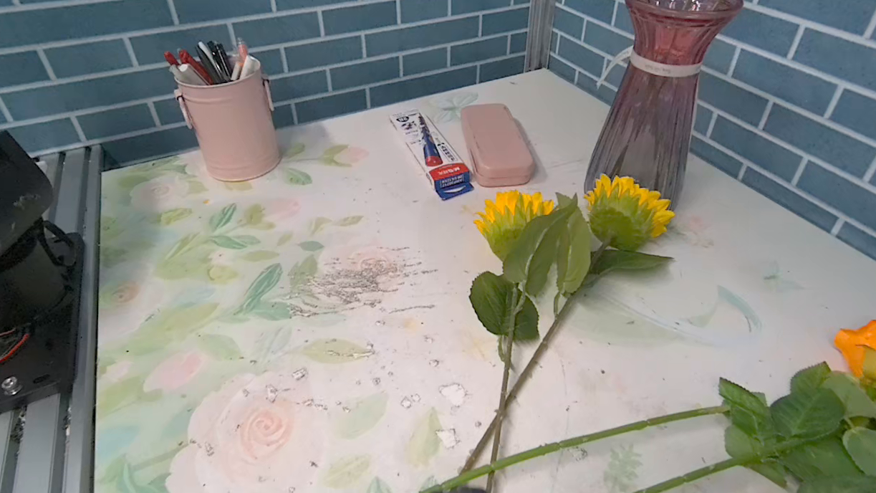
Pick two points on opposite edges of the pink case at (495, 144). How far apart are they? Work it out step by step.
Actual span ≈ 7.5 cm
Opposite edges: (468, 150), (524, 139)
Span in the image = √((524 - 468)² + (150 - 139)²) = 57 px
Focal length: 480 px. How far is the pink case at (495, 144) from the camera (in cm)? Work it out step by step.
Depth = focal length · actual span / span in the image = 480 · 7.5 / 57 = 63.2 cm
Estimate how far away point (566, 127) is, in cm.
71.1
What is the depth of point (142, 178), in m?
0.60
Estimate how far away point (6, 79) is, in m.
0.57
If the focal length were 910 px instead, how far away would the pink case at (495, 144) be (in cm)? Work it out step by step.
Depth = focal length · actual span / span in the image = 910 · 7.5 / 57 = 119.7 cm
